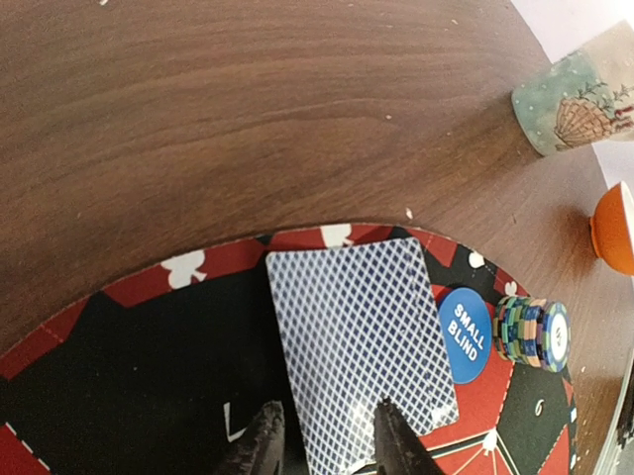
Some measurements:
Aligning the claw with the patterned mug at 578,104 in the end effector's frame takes 0.202m right and 0.108m up.
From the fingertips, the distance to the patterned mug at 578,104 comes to 0.287m.
